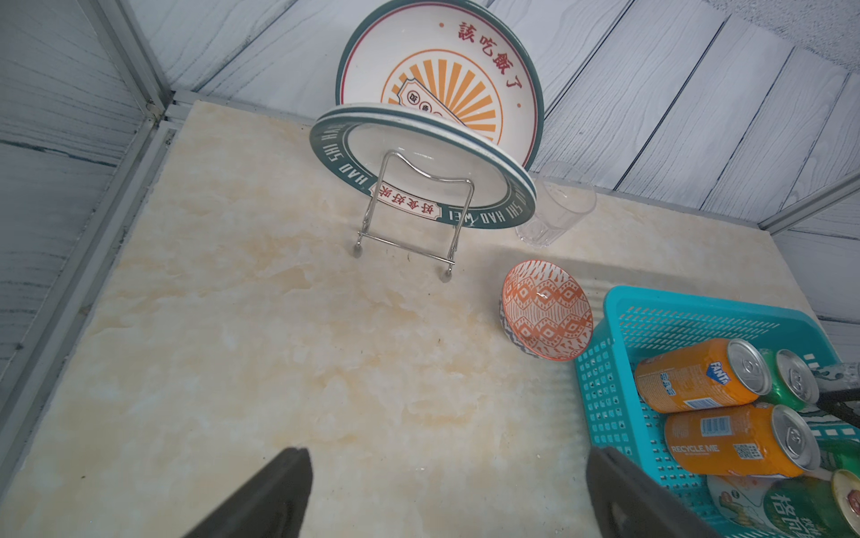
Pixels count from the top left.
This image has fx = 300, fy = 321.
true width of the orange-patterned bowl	10.6 centimetres
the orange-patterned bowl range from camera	38.6 centimetres
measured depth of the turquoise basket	35.6 centimetres
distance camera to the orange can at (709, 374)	30.8 centimetres
